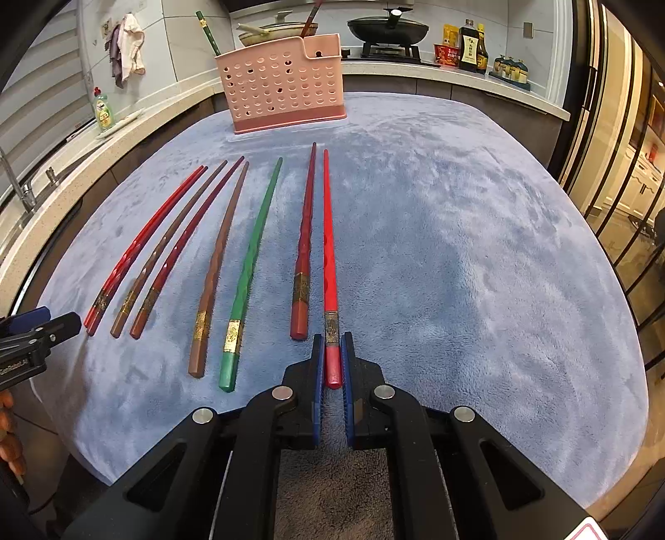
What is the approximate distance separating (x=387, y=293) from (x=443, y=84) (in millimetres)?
837

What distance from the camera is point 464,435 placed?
5.4cm

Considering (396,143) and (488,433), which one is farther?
(396,143)

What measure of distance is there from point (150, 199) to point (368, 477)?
1.158ft

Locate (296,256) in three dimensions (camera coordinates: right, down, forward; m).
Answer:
(-0.025, -0.015, 0.168)

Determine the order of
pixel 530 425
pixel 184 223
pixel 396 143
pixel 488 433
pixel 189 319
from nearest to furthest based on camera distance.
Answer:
pixel 488 433 < pixel 530 425 < pixel 189 319 < pixel 184 223 < pixel 396 143

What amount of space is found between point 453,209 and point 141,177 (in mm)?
447

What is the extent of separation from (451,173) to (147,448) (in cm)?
32.3

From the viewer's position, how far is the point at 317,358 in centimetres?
10.1

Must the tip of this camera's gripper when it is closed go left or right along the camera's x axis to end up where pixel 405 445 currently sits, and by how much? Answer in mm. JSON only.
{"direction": "right", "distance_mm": 17}

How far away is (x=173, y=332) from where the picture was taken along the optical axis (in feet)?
0.453

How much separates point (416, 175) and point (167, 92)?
3.224ft

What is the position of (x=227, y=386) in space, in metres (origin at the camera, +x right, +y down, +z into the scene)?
(-0.053, 0.053, 0.113)

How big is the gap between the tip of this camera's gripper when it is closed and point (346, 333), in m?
0.015

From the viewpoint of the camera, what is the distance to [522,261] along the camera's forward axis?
0.147 metres

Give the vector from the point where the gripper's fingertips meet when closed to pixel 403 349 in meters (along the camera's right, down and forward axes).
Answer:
(0.033, -0.002, -0.008)

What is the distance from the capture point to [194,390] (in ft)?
0.377

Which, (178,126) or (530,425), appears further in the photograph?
(178,126)

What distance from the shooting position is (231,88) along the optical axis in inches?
11.44

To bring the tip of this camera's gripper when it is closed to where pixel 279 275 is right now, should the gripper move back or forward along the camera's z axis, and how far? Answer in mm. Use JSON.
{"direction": "forward", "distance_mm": 30}

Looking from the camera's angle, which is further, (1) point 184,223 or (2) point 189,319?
(1) point 184,223

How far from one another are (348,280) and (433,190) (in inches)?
4.71

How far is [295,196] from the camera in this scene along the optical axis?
0.211 m

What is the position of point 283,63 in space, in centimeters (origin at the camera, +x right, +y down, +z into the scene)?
(-7.1, -30.5, 26.4)

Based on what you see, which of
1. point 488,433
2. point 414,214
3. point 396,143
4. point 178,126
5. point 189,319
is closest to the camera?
point 488,433

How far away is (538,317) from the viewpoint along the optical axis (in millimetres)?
121

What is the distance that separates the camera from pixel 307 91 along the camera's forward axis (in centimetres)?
30.3
